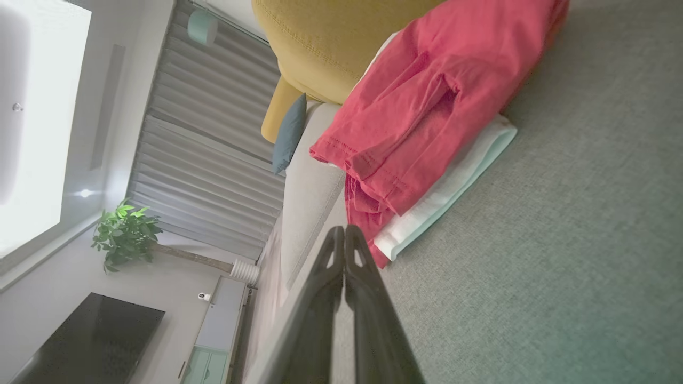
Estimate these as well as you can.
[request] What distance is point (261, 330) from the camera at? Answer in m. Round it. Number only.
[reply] 2.3
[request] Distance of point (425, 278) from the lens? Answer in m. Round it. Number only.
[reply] 0.2
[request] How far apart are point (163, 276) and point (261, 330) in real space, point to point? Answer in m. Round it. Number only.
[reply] 1.8
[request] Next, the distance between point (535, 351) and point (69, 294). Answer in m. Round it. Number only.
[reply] 3.7
